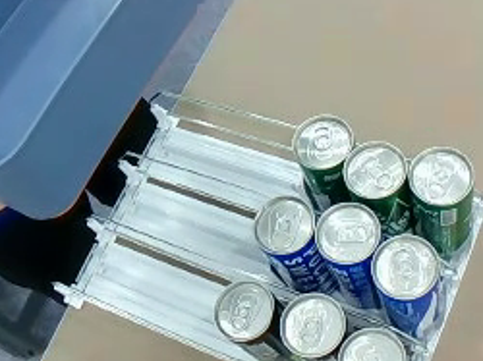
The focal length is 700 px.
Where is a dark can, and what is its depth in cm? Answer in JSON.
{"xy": [286, 219], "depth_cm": 55.5}
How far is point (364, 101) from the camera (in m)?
0.740
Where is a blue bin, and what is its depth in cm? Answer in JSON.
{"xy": [16, 76], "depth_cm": 59.4}
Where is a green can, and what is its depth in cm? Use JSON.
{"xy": [441, 172], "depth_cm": 53.4}
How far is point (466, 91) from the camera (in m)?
0.714
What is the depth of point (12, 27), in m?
0.616
